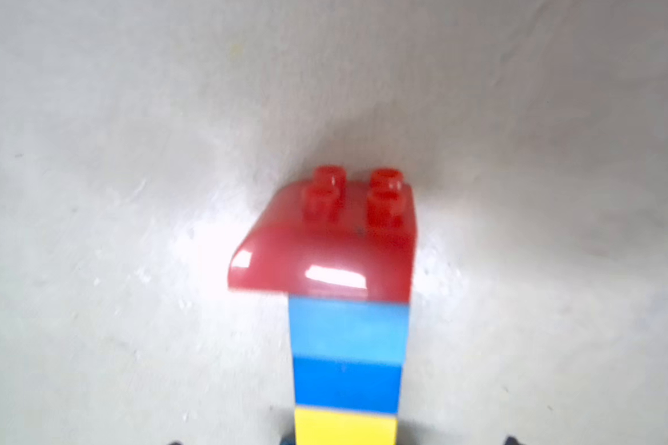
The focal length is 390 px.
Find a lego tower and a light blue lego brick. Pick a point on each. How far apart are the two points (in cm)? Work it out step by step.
Lego tower: at (328, 245), depth ≈ 9.1 cm
Light blue lego brick: at (336, 331), depth ≈ 10.4 cm
Offset across the image ≈ 2.1 cm
Depth offset = 10.4 − 9.1 = 1.3 cm
Distance = √(offset across the image² + depth offset²) = √(2.1² + 1.3²) = 2.5 cm
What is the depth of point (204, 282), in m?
0.141
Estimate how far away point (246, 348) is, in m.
0.153
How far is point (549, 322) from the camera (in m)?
0.136
